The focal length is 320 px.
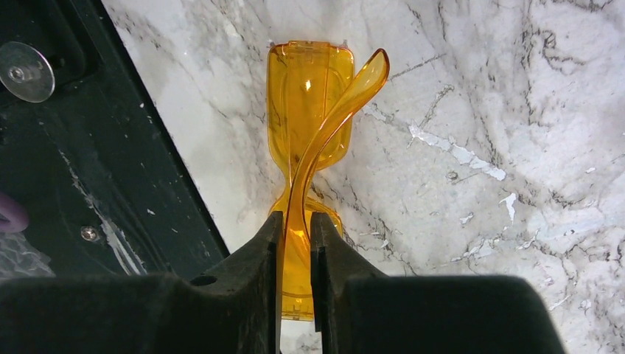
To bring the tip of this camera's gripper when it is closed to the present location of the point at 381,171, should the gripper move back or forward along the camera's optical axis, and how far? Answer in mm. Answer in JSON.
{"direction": "forward", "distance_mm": 35}

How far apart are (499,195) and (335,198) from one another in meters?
0.10

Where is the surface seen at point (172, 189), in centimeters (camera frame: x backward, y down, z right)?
(-19.7, 0.7, -8.8)

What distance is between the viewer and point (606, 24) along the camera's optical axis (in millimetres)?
149

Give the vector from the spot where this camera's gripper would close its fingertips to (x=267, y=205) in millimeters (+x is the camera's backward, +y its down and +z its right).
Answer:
(-48, -2, -22)

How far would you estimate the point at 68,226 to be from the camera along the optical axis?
0.21m

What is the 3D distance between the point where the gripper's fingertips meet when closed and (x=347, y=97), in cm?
6.1

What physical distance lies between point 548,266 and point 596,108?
10.0 centimetres

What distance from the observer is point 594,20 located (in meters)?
0.15

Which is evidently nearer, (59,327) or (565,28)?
(59,327)

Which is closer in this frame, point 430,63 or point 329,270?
point 329,270

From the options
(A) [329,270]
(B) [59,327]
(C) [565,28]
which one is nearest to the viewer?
(B) [59,327]

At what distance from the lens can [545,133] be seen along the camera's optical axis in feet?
0.56

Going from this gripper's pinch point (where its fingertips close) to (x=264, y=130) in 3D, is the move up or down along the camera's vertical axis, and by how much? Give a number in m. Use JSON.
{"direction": "up", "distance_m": 0.045}

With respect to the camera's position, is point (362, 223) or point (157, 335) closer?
point (157, 335)

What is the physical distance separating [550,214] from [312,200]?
0.465 ft

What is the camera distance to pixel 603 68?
15.6 cm

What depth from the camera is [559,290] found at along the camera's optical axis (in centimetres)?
20.8

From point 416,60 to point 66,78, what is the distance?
182 mm

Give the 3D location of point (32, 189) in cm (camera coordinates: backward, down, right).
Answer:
(-19.8, 0.7, -17.7)

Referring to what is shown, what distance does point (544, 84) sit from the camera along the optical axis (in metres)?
0.16

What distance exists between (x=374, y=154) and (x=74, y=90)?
6.75 inches

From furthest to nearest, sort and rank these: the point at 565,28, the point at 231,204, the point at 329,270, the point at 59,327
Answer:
the point at 231,204 > the point at 565,28 > the point at 329,270 > the point at 59,327

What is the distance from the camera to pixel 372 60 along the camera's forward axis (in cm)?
15.7

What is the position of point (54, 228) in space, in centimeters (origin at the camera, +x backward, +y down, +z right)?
(-20.8, 3.2, -17.2)

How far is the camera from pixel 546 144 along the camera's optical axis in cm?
17.2

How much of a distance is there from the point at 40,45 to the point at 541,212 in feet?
0.95
